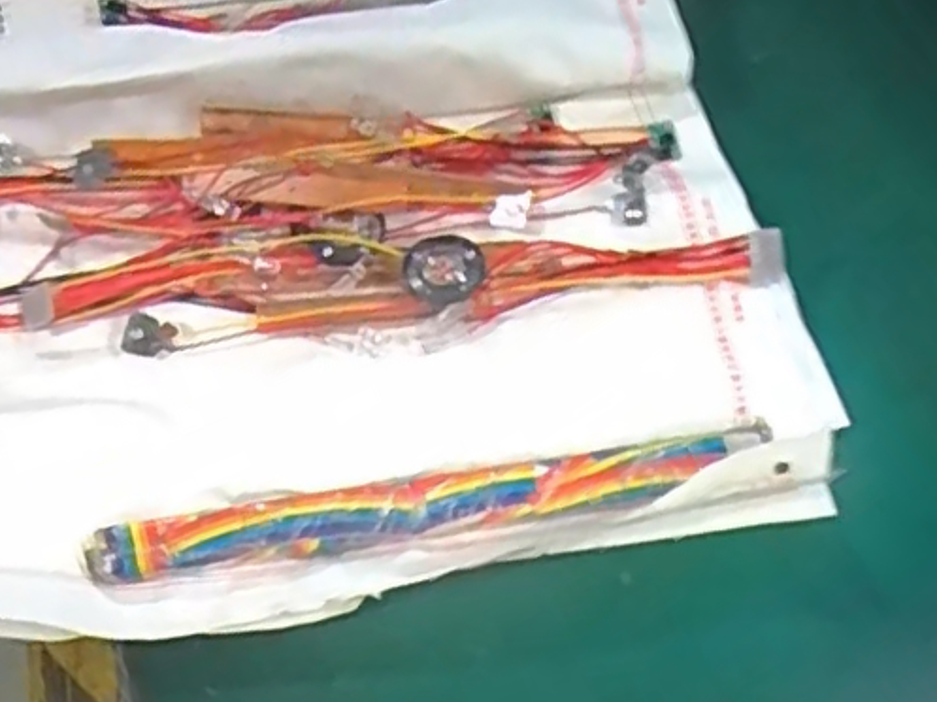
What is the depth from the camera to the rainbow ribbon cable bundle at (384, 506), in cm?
33.2
